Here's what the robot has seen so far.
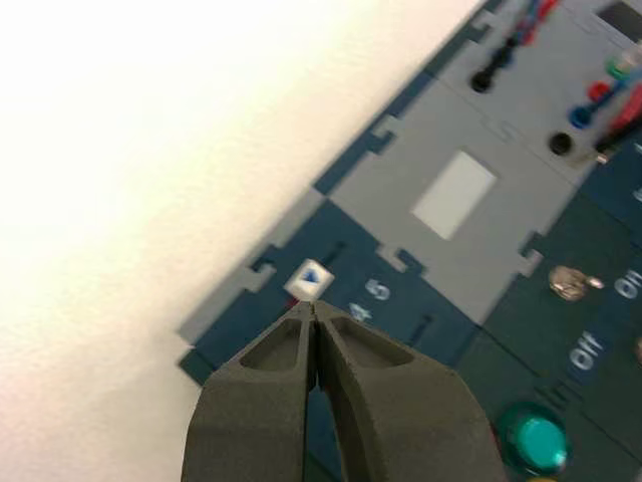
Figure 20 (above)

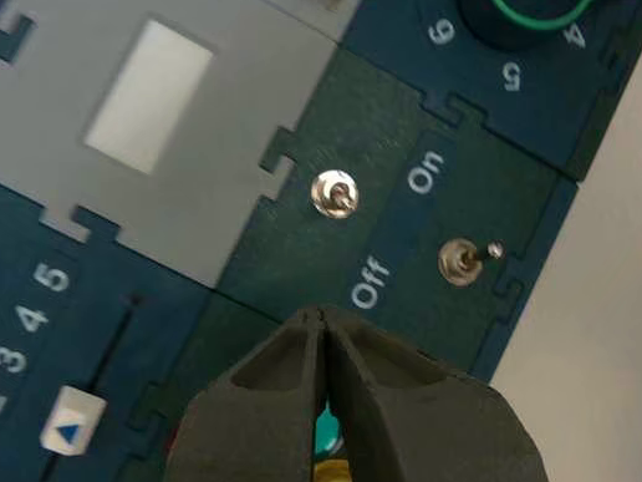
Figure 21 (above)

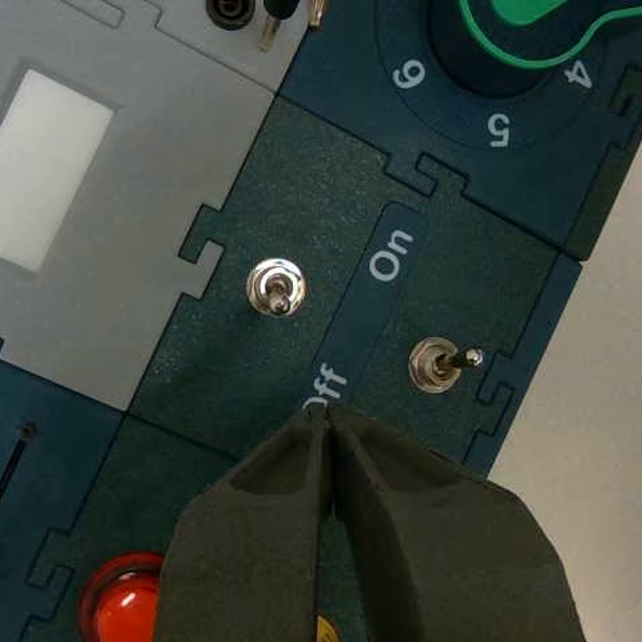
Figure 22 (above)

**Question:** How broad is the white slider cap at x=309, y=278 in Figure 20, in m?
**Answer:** 0.016 m

